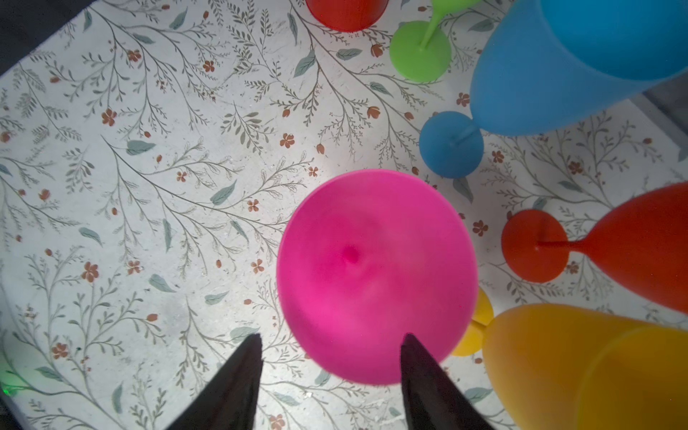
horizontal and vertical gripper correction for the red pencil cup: 0.8 inches to the right and 5.8 inches up
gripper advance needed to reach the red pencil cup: 10.8 inches
